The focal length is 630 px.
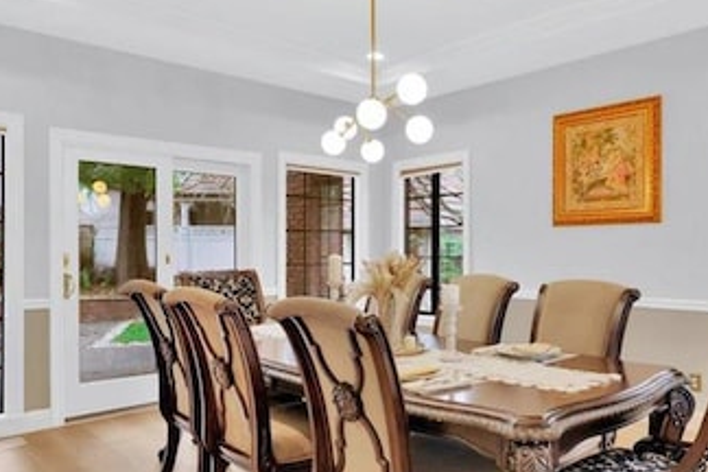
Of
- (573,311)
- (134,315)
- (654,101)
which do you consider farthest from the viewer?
(134,315)

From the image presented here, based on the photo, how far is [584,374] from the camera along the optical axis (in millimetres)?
2112

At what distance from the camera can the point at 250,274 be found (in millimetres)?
4234

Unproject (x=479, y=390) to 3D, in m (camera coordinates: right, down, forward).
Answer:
(0.41, 0.49, 1.94)

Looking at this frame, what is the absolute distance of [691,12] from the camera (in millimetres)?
3588

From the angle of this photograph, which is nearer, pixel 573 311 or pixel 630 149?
pixel 573 311

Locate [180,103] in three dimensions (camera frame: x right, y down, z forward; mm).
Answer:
(-1283, -992, 4987)

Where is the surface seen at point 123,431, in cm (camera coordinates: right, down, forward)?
(-147, 128, 423)

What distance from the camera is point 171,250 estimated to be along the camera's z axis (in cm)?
494

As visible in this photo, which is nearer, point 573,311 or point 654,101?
point 573,311

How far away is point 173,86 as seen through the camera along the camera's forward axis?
195 inches

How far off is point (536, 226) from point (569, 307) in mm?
2006

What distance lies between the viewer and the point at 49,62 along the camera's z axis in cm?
442

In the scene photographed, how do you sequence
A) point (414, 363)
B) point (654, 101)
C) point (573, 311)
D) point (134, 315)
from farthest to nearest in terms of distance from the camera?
point (134, 315) → point (654, 101) → point (573, 311) → point (414, 363)

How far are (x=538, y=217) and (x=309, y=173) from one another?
2.14m

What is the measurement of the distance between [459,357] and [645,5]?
2466 mm

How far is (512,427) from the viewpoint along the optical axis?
1.58 m

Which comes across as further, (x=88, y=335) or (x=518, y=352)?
(x=88, y=335)

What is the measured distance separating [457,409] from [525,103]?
3.70 meters

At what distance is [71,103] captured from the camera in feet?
14.8

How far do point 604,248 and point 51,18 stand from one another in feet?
12.7

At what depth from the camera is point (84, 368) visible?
4.59 m

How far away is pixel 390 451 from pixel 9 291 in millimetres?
3371
